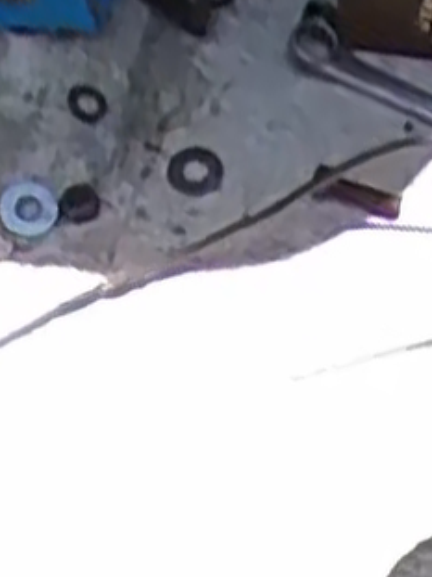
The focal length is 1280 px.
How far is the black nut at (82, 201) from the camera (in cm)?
60.4
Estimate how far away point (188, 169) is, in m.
0.62
